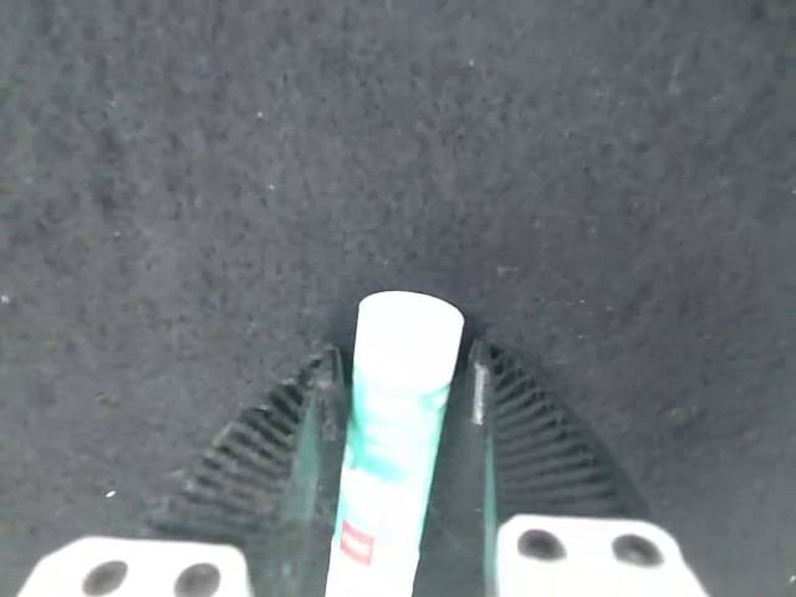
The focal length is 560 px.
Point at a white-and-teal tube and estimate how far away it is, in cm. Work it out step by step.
Location: (394, 409)
Endpoints: (346, 441), (437, 452)
Span in pixels = sqrt((437 - 346)^2 + (452 - 441)^2) = 92 px
Real span: about 2.0 cm
Distance = focal length * real span / span in pixels = 560 * 2.0 / 92 = 12.2 cm
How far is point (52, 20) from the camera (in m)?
0.100
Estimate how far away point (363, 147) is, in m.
0.109
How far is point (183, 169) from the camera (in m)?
0.110
